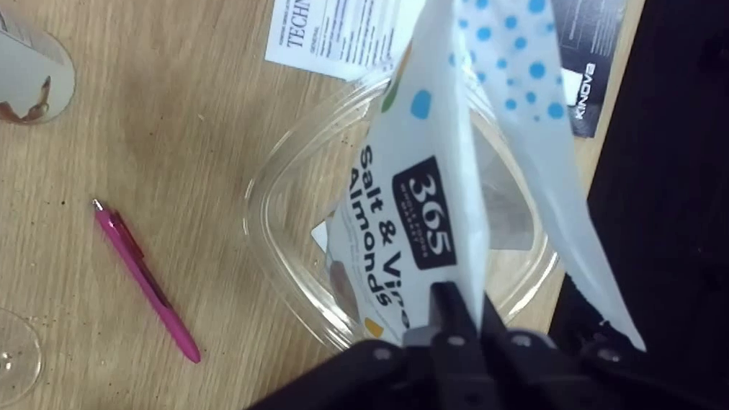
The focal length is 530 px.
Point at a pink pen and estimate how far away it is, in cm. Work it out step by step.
Position in the image: (109, 218)
Opposite edges: (97, 200), (199, 360)
Size in the image = √((199 − 97)² + (360 − 200)²) = 190 px
True size ≈ 13.7 cm
Depth = focal length × true size / size in the image = 530 × 13.7 / 190 = 38.2 cm
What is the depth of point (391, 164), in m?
0.171
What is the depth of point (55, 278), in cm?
37.9
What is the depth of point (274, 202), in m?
0.398
